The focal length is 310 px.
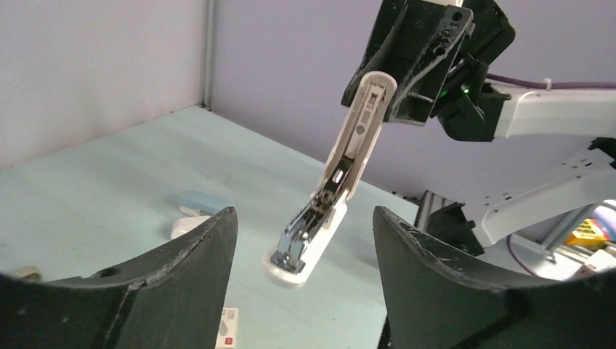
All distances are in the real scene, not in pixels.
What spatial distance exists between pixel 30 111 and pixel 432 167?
2.858 ft

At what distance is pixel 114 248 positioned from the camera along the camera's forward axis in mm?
467

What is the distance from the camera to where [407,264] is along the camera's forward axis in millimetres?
96

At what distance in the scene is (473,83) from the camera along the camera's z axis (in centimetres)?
34.8

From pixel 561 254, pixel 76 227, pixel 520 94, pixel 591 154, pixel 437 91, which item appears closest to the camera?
pixel 437 91

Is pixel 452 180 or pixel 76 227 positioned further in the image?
pixel 452 180

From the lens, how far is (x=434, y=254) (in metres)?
0.087

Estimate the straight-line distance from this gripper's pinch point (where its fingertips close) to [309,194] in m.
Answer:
0.543

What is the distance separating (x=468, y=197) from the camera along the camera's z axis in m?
0.795

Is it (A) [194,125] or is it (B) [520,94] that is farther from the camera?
(A) [194,125]

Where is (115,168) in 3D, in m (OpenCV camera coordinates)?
(-0.384, -0.014, 0.612)

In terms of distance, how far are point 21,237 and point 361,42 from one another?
73.8 cm

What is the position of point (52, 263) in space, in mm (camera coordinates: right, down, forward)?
(-355, 121, 425)

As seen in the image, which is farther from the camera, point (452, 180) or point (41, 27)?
point (452, 180)

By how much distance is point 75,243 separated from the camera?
0.458m

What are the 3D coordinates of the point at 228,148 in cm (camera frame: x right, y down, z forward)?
(-20.0, -6.5, 76.4)

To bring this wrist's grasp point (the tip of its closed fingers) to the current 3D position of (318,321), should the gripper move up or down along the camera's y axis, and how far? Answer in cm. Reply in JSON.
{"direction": "down", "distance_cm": 19.5}

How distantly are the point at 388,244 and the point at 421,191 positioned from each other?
77.0 centimetres

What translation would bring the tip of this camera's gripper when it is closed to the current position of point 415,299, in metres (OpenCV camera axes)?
(0.033, 0.018, -0.059)

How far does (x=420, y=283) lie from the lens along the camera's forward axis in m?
0.085

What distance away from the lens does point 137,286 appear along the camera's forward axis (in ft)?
0.201

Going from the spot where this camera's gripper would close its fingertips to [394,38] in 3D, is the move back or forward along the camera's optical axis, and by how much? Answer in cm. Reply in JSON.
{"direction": "forward", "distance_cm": 11.2}

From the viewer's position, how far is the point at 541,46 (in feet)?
1.927

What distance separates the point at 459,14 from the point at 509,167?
1.960ft

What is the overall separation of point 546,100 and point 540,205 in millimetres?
158

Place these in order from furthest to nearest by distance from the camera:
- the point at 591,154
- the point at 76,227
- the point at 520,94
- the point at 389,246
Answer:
the point at 76,227
the point at 591,154
the point at 520,94
the point at 389,246

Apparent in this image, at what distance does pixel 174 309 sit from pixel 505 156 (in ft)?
2.657
